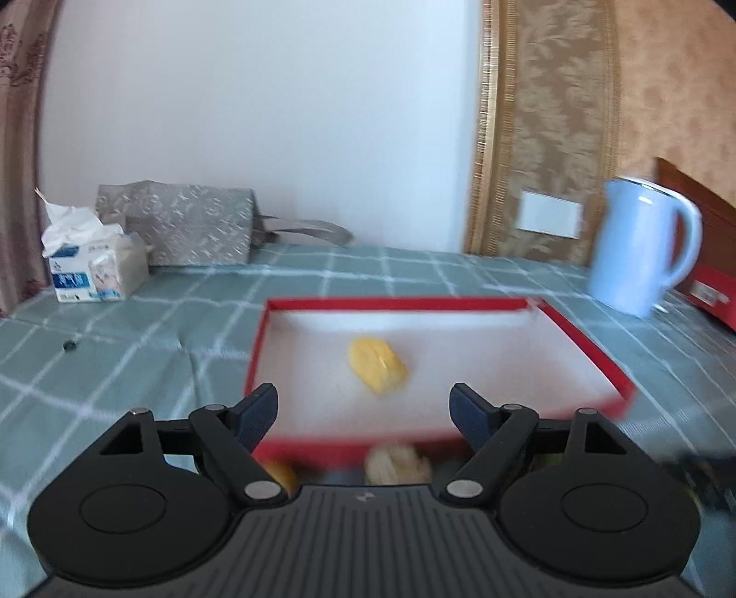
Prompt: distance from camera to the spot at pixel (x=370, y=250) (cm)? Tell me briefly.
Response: In this image, the depth of the spot at pixel (x=370, y=250) is roughly 63 centimetres.

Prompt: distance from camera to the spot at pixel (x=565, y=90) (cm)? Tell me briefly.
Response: In this image, the depth of the spot at pixel (x=565, y=90) is roughly 59 centimetres.

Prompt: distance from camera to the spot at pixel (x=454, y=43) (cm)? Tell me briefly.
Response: In this image, the depth of the spot at pixel (x=454, y=43) is roughly 63 centimetres.

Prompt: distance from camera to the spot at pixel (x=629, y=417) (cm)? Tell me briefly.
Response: In this image, the depth of the spot at pixel (x=629, y=417) is roughly 25 centimetres.

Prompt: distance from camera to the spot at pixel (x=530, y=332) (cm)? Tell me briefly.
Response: In this image, the depth of the spot at pixel (x=530, y=332) is roughly 37 centimetres.

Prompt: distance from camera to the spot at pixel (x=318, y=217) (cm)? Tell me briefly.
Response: In this image, the depth of the spot at pixel (x=318, y=217) is roughly 79 centimetres.

